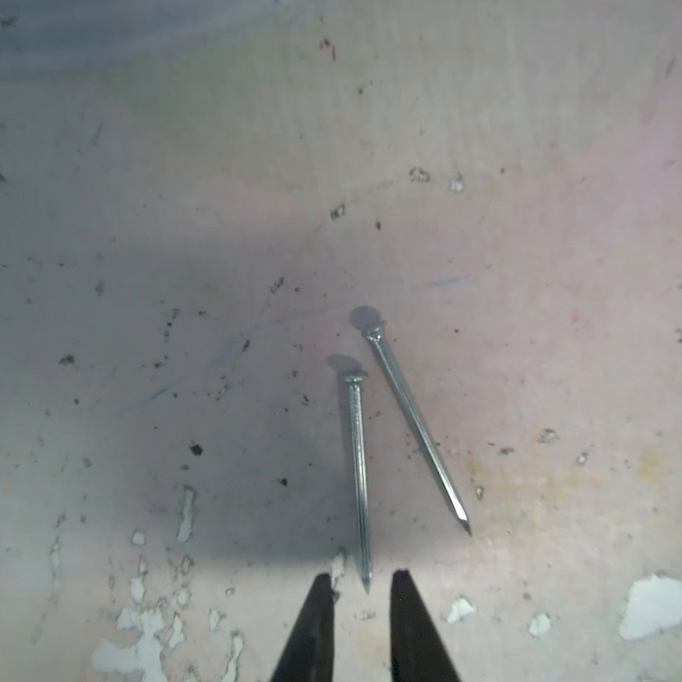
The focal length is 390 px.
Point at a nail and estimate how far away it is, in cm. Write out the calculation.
Location: (375, 331)
Edge pixels: (372, 324), (452, 511)
Size in pixels = √((452 - 372)² + (511 - 324)²) = 203 px
Actual size ≈ 5.2 cm
Depth = focal length · actual size / size in pixels = 390 · 5.2 / 203 = 10.0 cm
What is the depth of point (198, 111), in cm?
9.3
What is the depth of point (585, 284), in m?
0.10
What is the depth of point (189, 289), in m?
0.10
